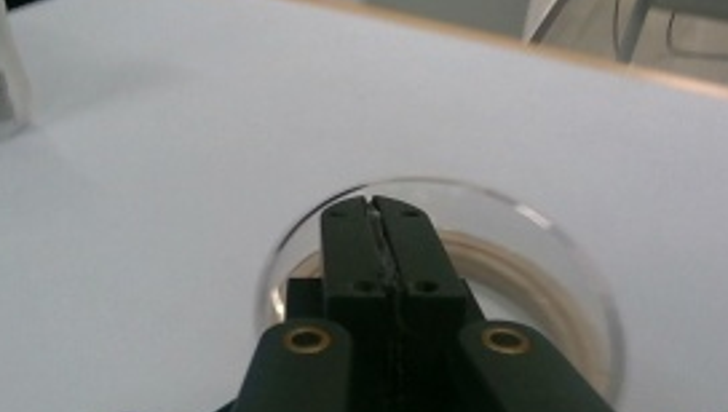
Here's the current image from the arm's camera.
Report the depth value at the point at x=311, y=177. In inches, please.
Roughly 13 inches from the viewpoint.
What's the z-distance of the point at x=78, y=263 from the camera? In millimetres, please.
Approximately 271 millimetres.
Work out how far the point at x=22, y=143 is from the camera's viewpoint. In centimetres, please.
The point at x=22, y=143 sits about 35 centimetres away.
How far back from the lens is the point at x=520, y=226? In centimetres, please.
31 centimetres.
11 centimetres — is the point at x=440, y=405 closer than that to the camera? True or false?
True
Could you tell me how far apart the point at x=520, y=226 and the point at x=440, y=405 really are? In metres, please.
About 0.23 metres, straight-line.
